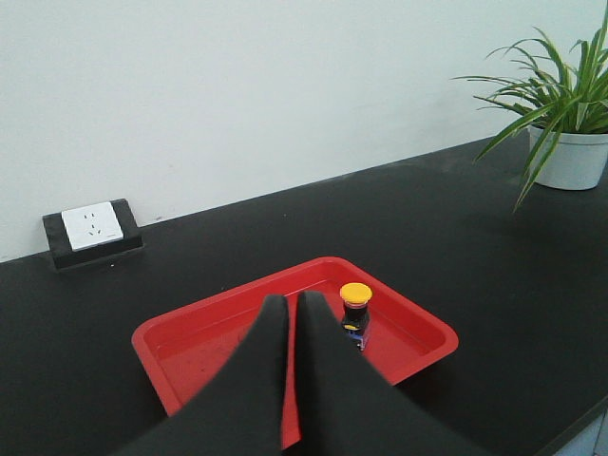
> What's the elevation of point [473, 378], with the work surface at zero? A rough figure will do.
0 cm
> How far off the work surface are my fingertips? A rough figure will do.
33 cm
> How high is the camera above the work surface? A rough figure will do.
40 cm
